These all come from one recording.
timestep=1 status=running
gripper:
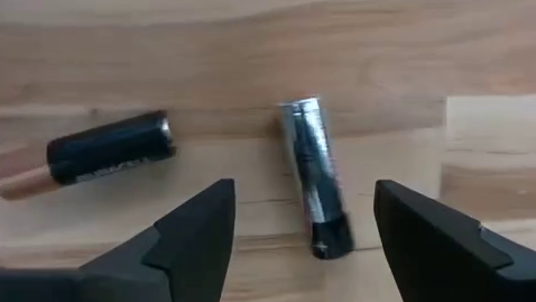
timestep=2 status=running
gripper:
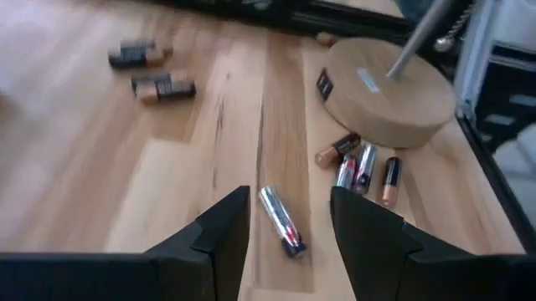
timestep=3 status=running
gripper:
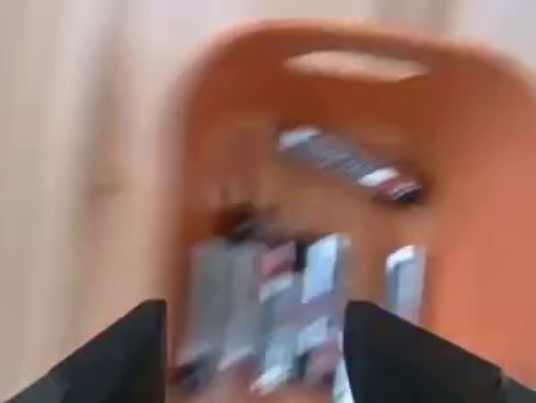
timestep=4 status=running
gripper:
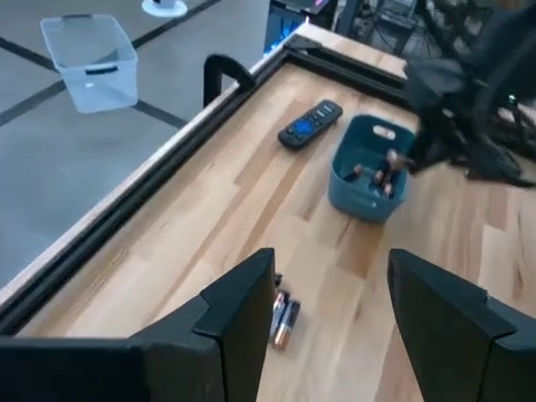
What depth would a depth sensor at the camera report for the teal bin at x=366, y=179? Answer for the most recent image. 0.517 metres
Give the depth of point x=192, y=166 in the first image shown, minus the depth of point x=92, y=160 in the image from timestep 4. -1.527 metres
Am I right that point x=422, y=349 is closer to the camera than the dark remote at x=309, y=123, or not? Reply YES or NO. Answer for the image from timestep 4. YES
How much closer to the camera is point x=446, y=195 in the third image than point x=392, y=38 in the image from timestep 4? 2.315 metres
